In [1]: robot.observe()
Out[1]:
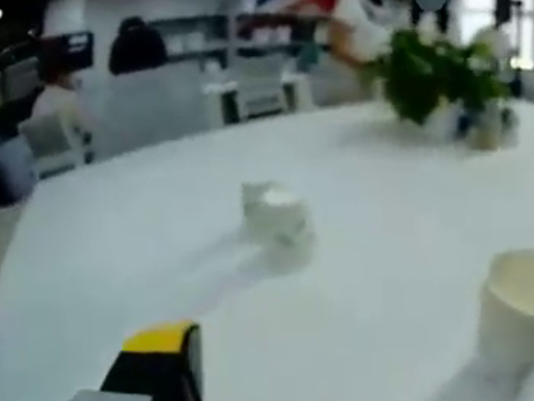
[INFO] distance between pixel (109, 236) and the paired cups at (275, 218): 330 millimeters
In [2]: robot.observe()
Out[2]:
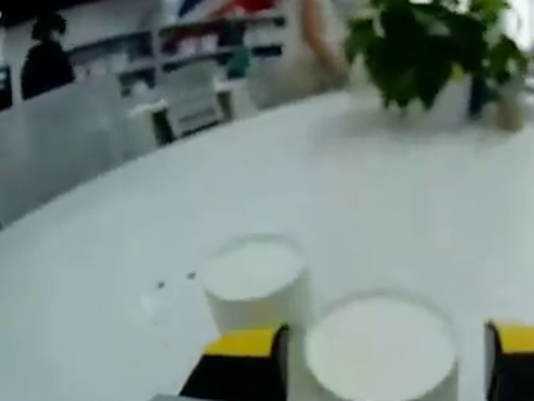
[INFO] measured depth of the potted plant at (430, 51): 462 millimeters
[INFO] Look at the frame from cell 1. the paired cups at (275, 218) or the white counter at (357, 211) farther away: the white counter
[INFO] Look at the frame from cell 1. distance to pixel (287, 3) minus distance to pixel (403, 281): 4702 millimeters
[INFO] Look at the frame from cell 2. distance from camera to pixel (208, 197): 476 millimeters
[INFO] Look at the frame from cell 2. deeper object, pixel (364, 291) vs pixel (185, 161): pixel (185, 161)
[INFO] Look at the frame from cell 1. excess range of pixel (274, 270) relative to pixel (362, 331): 108 millimeters
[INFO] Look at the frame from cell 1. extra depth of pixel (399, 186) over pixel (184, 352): 446 millimeters
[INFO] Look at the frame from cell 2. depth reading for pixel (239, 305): 133 millimeters
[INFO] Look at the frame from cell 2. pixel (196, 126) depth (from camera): 2647 millimeters
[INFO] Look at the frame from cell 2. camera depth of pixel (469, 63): 478 millimeters
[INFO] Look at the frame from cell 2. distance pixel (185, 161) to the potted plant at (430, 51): 538 millimeters
